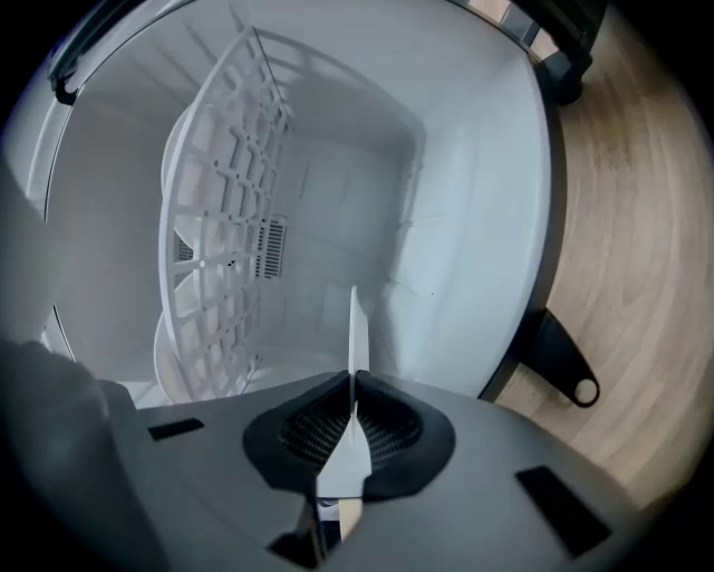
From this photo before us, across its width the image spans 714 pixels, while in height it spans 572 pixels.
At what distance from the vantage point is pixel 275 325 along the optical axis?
0.842 ft

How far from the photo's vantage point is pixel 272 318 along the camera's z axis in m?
0.253

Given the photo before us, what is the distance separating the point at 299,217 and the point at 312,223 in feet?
0.069

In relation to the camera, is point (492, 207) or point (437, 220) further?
point (437, 220)

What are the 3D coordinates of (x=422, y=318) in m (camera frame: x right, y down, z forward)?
(0.047, 0.023, 0.116)

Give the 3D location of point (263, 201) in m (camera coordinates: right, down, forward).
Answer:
(-0.116, -0.107, 0.181)

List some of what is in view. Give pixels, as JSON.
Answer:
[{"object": "white wire shelf", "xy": [223, 223]}, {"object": "white plate", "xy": [357, 324]}, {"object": "door hinge bracket", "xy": [562, 364]}]

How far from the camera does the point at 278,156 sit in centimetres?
17.4

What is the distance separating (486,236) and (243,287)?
23.6 cm

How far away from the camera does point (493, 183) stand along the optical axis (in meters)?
0.063

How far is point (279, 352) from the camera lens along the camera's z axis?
0.874 ft

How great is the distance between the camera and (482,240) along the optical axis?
0.234ft

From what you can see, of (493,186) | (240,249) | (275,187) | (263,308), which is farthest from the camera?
(263,308)

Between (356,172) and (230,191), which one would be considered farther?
(356,172)

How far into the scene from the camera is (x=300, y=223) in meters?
0.222

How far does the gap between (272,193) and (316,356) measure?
26.3 centimetres

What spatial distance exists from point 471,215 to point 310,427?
0.137 meters

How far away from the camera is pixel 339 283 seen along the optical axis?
24.9 cm
